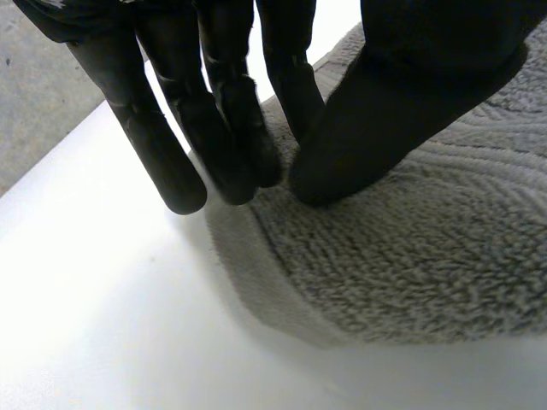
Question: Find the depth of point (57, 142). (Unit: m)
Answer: 0.451 metres

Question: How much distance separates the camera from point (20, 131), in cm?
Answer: 42.7 centimetres

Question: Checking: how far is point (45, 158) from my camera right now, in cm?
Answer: 43.7 centimetres

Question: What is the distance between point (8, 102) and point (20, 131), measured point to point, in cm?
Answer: 3.6 centimetres

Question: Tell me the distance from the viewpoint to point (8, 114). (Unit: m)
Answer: 0.413 metres

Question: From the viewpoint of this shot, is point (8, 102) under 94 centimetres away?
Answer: yes

